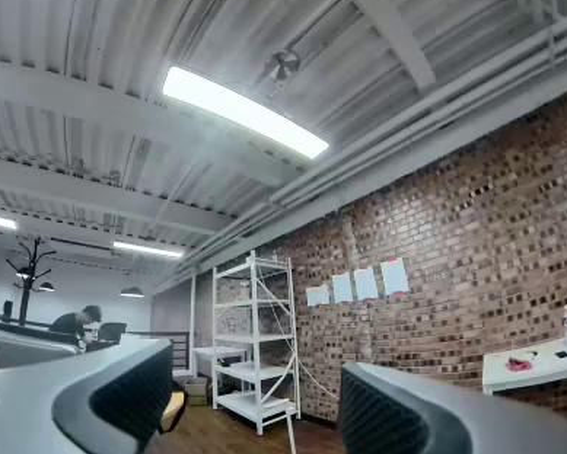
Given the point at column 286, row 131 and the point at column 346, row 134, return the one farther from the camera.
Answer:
point at column 346, row 134
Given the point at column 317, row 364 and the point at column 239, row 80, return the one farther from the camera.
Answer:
point at column 317, row 364
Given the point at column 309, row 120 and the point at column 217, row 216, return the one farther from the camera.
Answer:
point at column 217, row 216
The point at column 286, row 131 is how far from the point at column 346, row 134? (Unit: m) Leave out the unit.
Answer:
1.15
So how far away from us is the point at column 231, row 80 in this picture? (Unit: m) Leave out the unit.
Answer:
1.56
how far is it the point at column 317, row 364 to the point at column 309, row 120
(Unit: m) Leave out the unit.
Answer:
2.54
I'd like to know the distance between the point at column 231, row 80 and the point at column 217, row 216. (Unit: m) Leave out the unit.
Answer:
2.33
